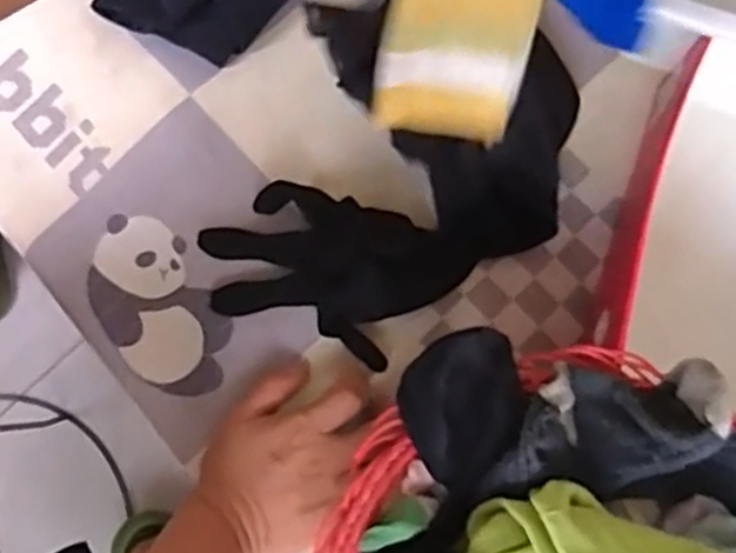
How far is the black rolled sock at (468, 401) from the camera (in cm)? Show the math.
Edges: (464, 330), (464, 494)
Physical size ≈ 8.8 cm
Size in pixels = 494 − 330 = 164 px
Focal length ≈ 820 px
Distance = focal length × physical size / size in pixels = 820 × 8.8 / 164 = 44.0 cm
